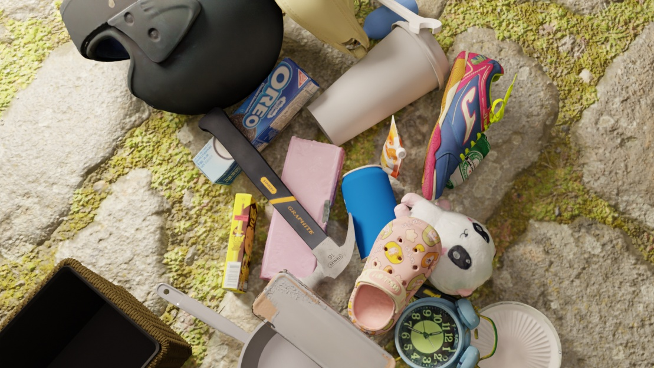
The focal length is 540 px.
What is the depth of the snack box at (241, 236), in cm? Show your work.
Opposite edges: (248, 193), (233, 292)
True span across the line of sight ≈ 15.5 cm
Span in the image = √((248 − 233)² + (292 − 193)²) = 100 px
Depth = focal length × true span / span in the image = 540 × 15.5 / 100 = 83.7 cm
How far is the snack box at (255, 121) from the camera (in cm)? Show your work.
Opposite edges: (304, 71), (206, 177)
True span across the line of sight ≈ 23.0 cm
Span in the image = √((304 − 206)² + (177 − 71)²) = 144 px
Depth = focal length × true span / span in the image = 540 × 23.0 / 144 = 86.2 cm
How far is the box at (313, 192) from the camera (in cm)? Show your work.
Opposite edges: (305, 139), (269, 279)
True span across the line of sight ≈ 23.0 cm
Span in the image = √((305 − 269)² + (279 − 139)²) = 145 px
Depth = focal length × true span / span in the image = 540 × 23.0 / 145 = 85.7 cm
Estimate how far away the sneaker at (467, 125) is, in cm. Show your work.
Opposite edges: (484, 56), (436, 199)
True span across the line of sight ≈ 23.0 cm
Span in the image = √((484 − 436)² + (199 − 56)²) = 151 px
Depth = focal length × true span / span in the image = 540 × 23.0 / 151 = 82.3 cm
